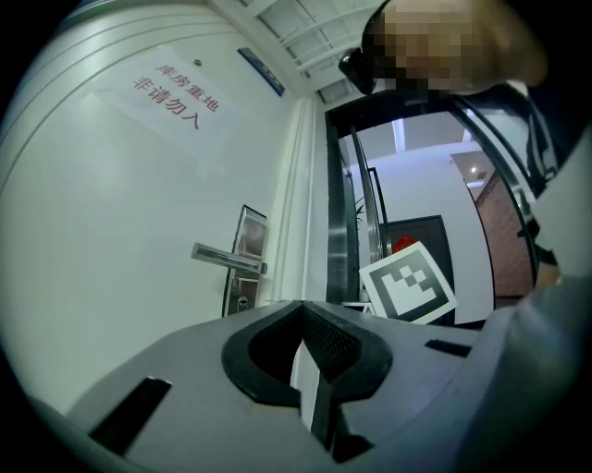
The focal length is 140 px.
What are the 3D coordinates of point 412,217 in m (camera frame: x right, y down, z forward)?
(3.096, -0.467, 3.143)

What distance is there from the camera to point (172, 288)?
162 millimetres

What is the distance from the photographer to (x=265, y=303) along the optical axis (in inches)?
11.14

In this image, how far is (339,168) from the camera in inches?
29.27

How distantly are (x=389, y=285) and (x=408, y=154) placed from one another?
5.661m

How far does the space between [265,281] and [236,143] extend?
1.107ft

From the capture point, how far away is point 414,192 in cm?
323.7

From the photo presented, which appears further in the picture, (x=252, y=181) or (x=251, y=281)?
(x=252, y=181)

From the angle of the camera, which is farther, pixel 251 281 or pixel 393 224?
pixel 393 224

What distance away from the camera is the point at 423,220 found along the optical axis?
3049 millimetres

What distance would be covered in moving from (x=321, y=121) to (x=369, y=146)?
3850 mm

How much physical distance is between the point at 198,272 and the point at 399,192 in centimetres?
467.9

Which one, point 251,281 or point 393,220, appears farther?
point 393,220

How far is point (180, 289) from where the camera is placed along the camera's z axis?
0.564 feet

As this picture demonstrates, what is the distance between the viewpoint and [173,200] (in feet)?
0.581

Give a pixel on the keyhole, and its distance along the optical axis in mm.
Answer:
(243, 302), 250 mm

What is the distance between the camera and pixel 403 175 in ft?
11.390

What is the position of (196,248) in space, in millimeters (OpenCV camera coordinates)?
(-129, 17, 155)
